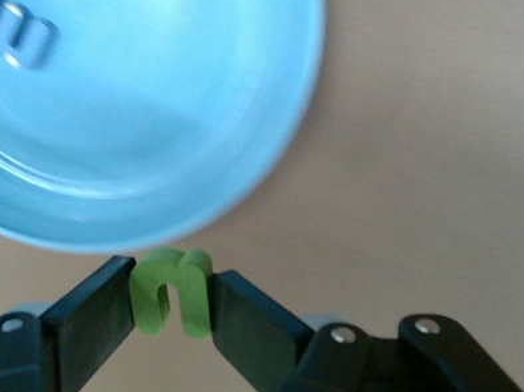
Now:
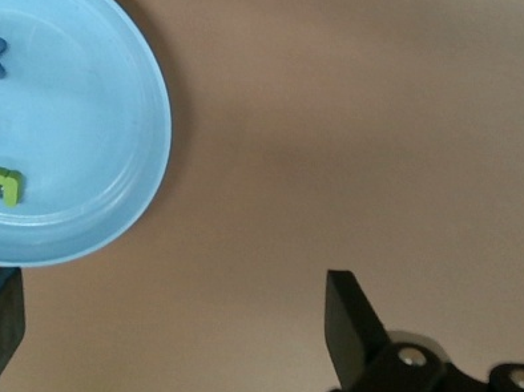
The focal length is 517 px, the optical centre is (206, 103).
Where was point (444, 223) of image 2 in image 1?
out of view
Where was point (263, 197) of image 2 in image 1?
[400, 226]
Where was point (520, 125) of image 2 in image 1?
out of view
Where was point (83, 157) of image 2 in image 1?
[161, 108]
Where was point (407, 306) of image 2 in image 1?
out of view
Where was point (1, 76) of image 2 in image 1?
out of view
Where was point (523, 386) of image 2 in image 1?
on the gripper
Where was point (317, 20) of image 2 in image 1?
out of view
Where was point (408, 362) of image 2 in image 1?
on the gripper
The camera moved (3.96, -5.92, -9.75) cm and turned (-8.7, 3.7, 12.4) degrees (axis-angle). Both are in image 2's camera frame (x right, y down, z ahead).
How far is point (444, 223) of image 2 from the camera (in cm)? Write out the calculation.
In image 1: out of view, so can't triangulate
Depth by eye ≈ 34.1 cm
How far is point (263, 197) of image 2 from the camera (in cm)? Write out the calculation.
In image 1: (400, 226)
Lens distortion: small
With the camera's turn undone = (400, 226) rotated by (8.7, -3.7, -12.4) degrees = (372, 105)
Disparity in x = 372 - 263 = 109 px
Pixels from centre = 372 - 206 = 166 px
Depth = (focal length · move right - pixels from centre · move ahead) / disparity = (517 · 3.96 - 166 · (-9.75)) / 109 = (2047.32 - (-1618.5)) / 109 = 3665.82 / 109 = 33.6 cm
